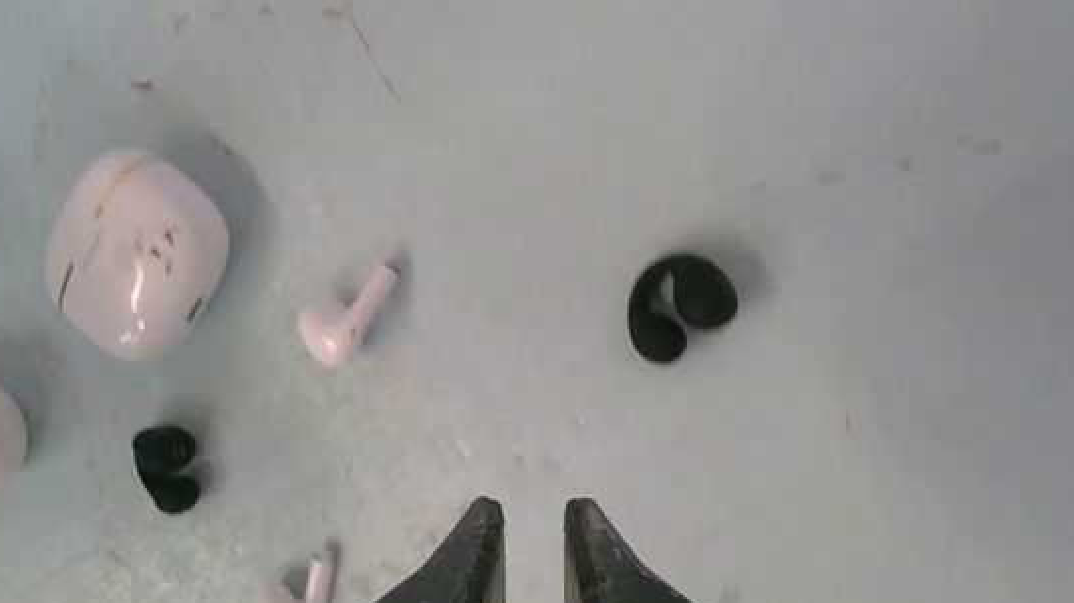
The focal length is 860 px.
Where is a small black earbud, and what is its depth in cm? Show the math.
Location: (699, 290)
Edge pixels: (632, 334), (721, 270)
Span in pixels = √((721 - 632)² + (334 - 270)²) = 110 px
True span ≈ 2.5 cm
Depth = focal length × true span / span in pixels = 860 × 2.5 / 110 = 19.5 cm
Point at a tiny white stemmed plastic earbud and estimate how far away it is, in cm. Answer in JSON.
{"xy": [332, 324], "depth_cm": 22.1}
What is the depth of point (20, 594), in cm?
29.3
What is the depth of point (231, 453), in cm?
25.3
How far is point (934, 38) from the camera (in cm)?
17.7
